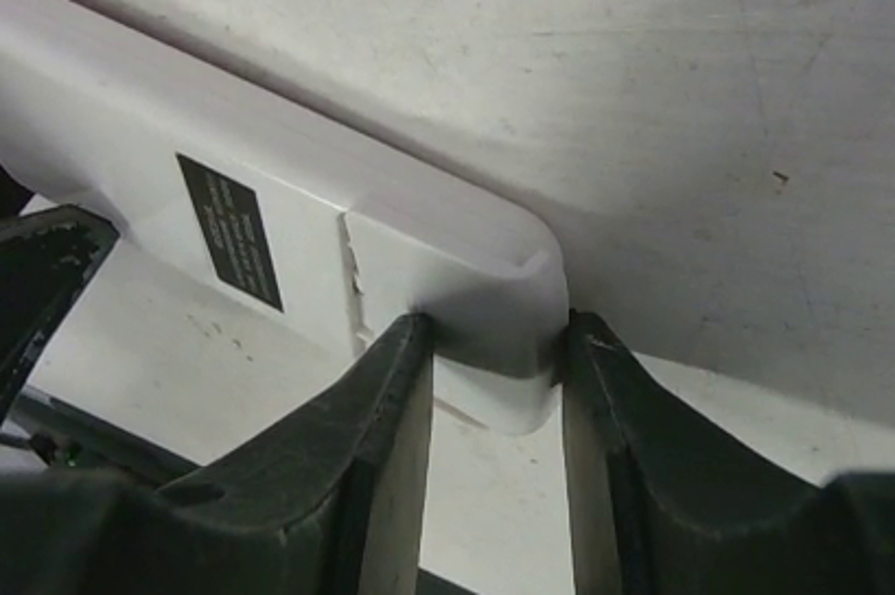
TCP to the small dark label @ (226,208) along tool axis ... 1.7 cm
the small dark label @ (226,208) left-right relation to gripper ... left
